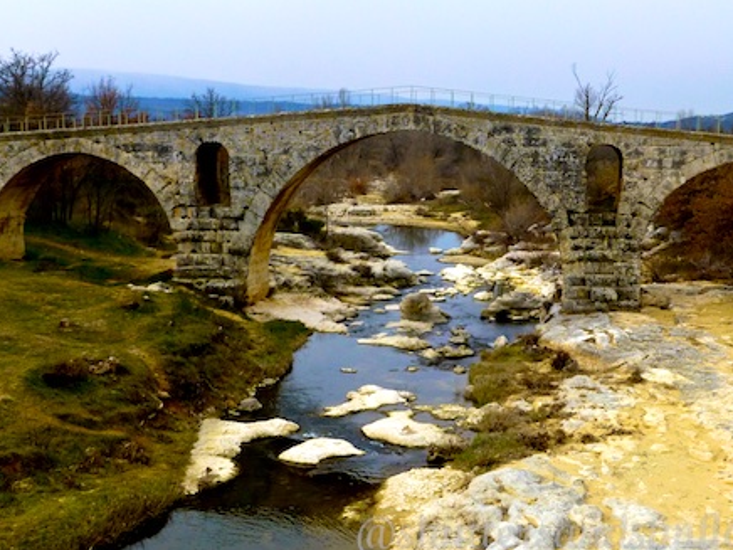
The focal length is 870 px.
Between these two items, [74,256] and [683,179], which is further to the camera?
[74,256]

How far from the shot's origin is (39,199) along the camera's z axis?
4267cm

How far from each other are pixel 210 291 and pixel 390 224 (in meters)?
39.0

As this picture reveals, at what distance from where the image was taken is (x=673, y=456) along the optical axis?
631 inches

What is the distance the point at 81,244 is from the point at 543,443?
29373mm

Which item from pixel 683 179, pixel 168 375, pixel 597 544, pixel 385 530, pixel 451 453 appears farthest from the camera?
pixel 683 179

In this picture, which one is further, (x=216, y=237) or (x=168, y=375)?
(x=216, y=237)

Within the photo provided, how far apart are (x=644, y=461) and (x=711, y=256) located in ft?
81.9

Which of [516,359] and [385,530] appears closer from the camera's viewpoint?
[385,530]

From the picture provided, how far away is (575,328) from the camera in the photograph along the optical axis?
26486 mm

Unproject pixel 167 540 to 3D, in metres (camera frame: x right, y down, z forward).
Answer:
(-3.43, 4.58, 15.14)

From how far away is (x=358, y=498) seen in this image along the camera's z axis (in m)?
16.6

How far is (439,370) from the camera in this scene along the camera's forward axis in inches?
1021

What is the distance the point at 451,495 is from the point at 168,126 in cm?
2044

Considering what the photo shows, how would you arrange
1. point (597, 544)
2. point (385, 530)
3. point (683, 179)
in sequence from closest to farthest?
point (597, 544) < point (385, 530) < point (683, 179)

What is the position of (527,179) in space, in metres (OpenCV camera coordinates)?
(5.52, -3.29, 29.54)

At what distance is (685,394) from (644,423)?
217cm

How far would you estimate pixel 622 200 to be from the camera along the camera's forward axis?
28975 mm

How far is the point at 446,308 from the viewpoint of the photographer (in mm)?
35690

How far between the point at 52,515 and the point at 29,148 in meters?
21.4

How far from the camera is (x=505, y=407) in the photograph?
20.6 m

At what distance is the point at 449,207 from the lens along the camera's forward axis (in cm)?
7642

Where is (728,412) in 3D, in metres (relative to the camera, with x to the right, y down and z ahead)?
(7.70, 2.93, 18.07)
